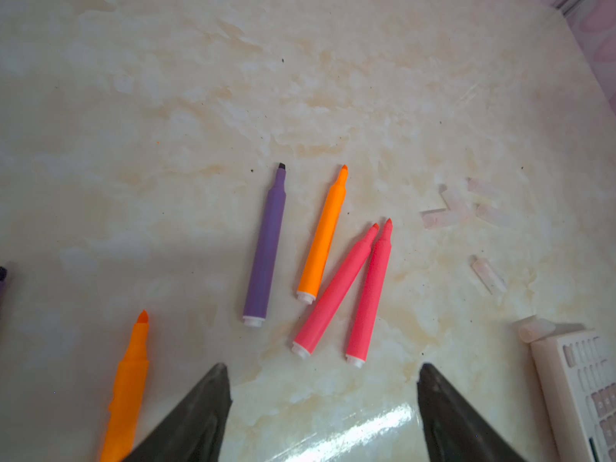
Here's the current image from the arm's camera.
Prompt: distance gripper fingertips→the pens at pixel x=365, y=292? No need to be exact.
Response: 12cm.

Prompt: Compute the lateral displacement of the pen caps at pixel x=457, y=204 from the center of the fingertips. No need to be exact.
Response: Right 15cm.

